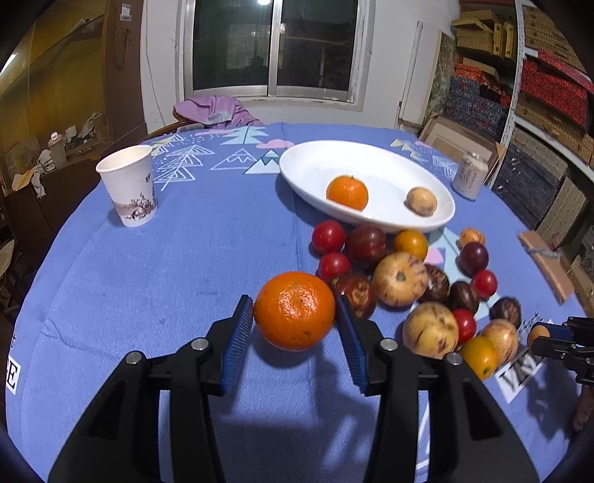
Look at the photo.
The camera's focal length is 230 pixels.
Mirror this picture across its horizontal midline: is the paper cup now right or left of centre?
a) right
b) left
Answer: b)
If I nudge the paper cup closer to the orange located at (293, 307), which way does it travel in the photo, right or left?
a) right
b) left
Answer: a)
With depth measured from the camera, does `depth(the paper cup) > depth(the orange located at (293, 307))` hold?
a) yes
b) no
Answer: a)
